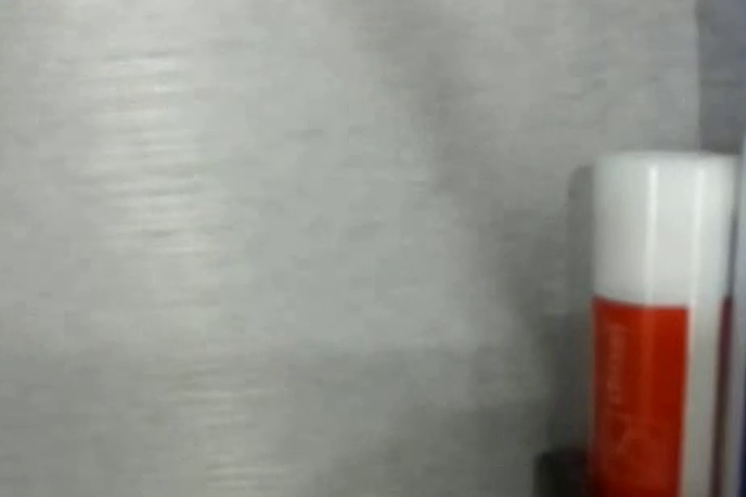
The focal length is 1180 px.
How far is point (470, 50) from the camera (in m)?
0.16
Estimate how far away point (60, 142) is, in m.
0.17
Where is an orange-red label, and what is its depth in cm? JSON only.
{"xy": [640, 331], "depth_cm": 14.7}
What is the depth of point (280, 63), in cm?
16.0
